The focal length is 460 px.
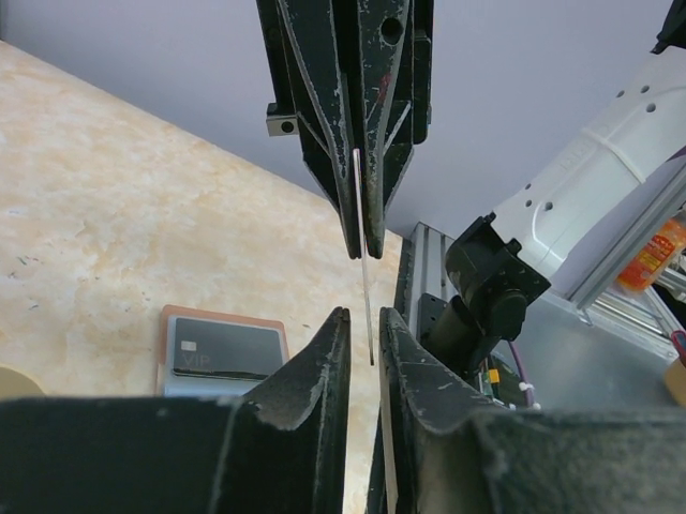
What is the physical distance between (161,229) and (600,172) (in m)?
0.404

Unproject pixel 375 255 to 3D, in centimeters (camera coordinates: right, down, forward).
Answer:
(1.2, -0.1, 16.9)

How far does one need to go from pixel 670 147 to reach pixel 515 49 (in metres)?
0.344

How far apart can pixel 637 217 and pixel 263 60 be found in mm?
612

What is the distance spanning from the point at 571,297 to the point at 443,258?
247 mm

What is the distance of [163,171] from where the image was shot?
55.9cm

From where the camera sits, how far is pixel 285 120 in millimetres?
220

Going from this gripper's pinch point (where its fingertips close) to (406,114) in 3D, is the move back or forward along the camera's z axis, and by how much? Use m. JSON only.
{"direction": "forward", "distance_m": 0.055}

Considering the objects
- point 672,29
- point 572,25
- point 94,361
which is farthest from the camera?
point 572,25

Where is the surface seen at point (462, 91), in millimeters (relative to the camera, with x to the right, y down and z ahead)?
(173, -239, 661)

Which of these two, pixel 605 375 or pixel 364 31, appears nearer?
pixel 364 31

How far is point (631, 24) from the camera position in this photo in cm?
58.4

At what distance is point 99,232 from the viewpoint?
42.8 centimetres

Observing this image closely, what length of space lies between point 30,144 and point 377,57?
1.557ft

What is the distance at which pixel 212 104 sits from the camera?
0.727m

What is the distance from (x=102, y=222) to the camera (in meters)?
0.443

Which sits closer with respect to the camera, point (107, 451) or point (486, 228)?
point (107, 451)

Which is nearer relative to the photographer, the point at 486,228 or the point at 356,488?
the point at 356,488

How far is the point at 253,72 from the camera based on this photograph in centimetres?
69.6

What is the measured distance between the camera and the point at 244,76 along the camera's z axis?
701 millimetres

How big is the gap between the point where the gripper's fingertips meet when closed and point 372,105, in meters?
0.075

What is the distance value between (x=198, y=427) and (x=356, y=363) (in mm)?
409

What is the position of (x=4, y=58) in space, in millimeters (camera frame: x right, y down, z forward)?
(-443, -261, 621)

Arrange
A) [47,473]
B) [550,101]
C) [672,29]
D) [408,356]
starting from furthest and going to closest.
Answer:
[550,101] → [672,29] → [408,356] → [47,473]

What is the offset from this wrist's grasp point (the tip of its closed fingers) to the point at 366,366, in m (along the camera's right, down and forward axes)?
(0.015, 0.084, 0.285)

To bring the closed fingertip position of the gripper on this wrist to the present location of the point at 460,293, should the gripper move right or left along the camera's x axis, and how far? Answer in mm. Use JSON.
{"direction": "right", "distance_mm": 102}

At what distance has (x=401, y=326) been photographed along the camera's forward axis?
0.122 meters
